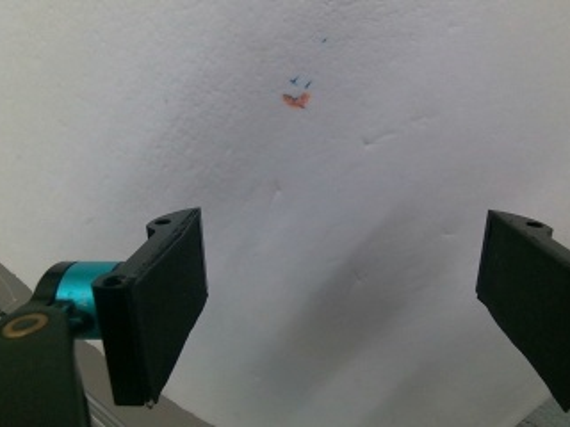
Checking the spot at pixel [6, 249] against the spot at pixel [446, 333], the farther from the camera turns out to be the spot at pixel [6, 249].
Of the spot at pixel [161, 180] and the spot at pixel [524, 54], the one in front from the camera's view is the spot at pixel [524, 54].
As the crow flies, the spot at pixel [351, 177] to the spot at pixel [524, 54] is 7 cm.
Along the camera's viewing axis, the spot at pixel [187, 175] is 15 cm out.
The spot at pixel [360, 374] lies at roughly 15 cm from the camera.
